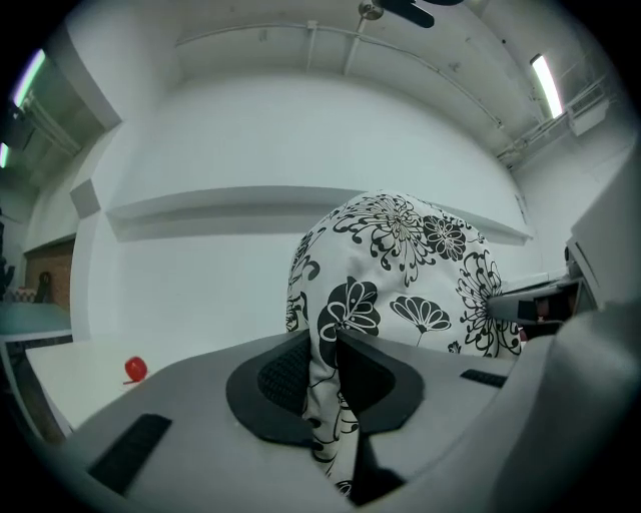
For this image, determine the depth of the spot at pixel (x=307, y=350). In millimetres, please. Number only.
92
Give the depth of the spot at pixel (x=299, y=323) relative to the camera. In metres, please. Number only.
0.106
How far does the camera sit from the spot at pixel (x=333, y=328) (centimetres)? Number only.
9.8
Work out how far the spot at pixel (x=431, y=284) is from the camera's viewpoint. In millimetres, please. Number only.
142
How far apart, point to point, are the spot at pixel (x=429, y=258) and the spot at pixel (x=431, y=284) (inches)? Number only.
1.2
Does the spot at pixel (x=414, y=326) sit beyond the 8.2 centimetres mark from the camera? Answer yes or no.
Yes.
